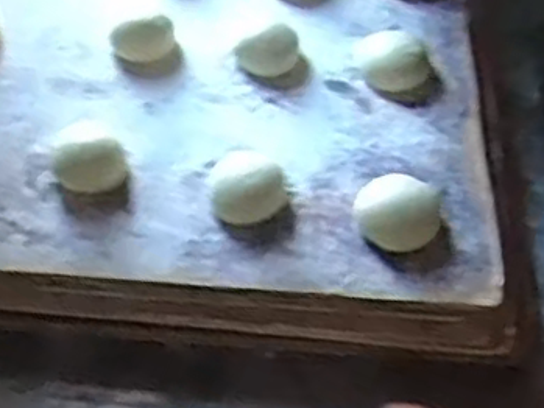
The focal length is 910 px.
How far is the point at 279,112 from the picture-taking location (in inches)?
23.16

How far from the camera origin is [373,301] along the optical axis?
0.519 metres

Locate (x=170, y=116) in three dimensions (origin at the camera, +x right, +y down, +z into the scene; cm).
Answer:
(-6.6, -5.7, 58.4)

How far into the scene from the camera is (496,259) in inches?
20.94

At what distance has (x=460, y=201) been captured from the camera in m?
0.550

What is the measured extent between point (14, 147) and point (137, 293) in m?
0.128

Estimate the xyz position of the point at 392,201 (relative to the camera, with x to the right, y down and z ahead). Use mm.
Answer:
(68, -2, 535)

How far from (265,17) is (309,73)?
62 millimetres

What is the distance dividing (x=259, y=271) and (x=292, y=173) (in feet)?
0.233

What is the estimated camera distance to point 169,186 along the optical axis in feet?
1.816

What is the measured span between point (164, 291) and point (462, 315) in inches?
6.50

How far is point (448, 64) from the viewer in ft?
2.032

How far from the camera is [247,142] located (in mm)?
572

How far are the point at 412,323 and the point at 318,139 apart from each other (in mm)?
126

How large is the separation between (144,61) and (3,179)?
126 mm

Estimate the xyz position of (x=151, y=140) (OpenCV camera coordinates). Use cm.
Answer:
(-7.6, -4.0, 56.5)

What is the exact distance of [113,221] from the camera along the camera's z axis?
537 millimetres

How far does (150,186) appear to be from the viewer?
1.813 feet
